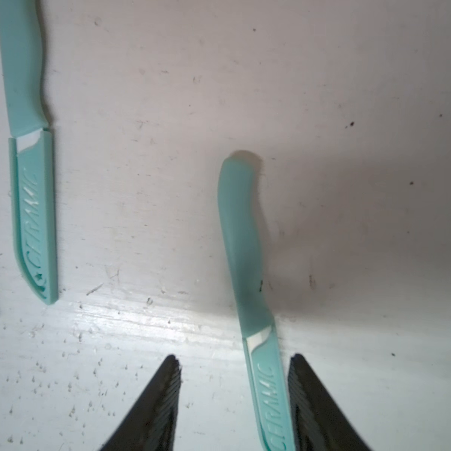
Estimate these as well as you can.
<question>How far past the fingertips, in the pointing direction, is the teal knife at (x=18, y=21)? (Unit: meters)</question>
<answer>0.093 meters</answer>
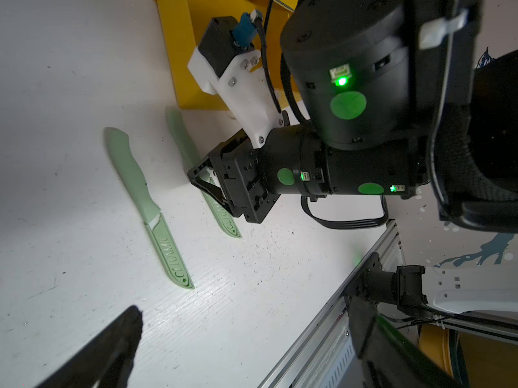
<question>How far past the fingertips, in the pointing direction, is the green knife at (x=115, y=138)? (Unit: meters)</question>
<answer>0.149 meters</answer>
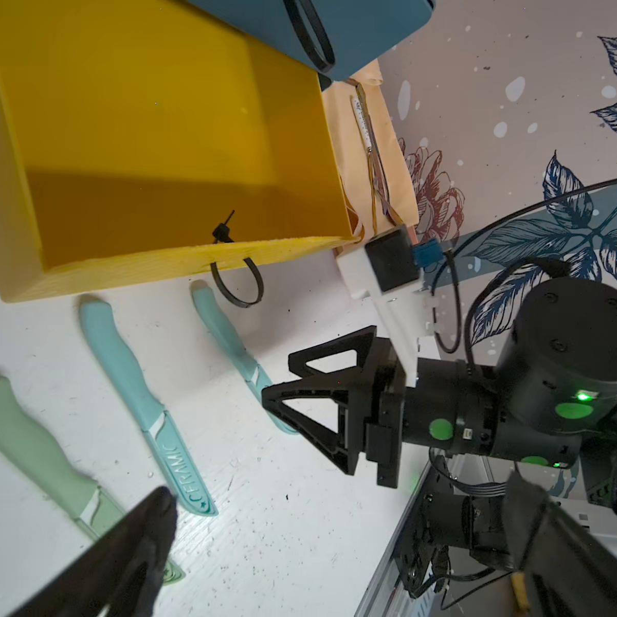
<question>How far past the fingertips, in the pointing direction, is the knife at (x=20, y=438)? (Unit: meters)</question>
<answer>0.074 meters</answer>
